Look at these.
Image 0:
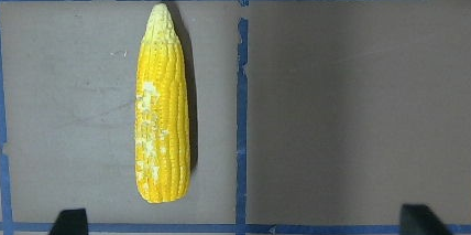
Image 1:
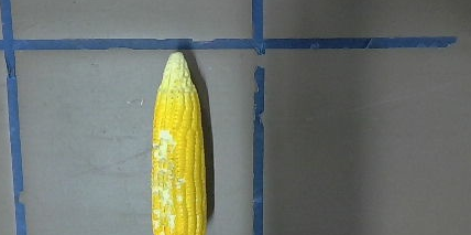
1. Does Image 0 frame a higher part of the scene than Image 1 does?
no
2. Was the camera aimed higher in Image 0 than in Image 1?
no
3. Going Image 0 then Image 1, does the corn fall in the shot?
yes
